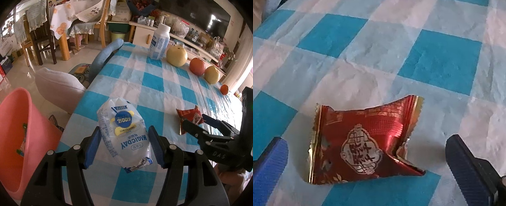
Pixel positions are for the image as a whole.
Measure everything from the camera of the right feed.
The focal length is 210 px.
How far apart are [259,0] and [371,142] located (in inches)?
70.88

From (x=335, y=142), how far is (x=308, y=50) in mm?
113

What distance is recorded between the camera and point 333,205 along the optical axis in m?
0.12

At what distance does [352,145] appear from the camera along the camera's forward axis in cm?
10.7

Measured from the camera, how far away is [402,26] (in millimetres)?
185

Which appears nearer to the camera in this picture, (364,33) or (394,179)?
(394,179)

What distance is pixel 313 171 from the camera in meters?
0.12

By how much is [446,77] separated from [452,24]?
61mm

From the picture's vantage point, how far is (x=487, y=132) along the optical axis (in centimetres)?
12.0

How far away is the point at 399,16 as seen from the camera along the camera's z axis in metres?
0.19

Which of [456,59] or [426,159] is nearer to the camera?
[426,159]

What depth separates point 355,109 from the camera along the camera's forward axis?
14.8 centimetres

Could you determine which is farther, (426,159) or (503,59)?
(503,59)

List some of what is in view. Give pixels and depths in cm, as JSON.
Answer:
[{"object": "red packet", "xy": [364, 146], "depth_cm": 10.4}]

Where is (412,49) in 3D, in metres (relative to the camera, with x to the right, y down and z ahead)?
(0.027, -0.042, 0.167)

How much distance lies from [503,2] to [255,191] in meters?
0.26

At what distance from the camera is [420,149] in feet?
0.41

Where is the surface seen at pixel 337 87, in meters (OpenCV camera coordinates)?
(-0.032, -0.011, 0.161)
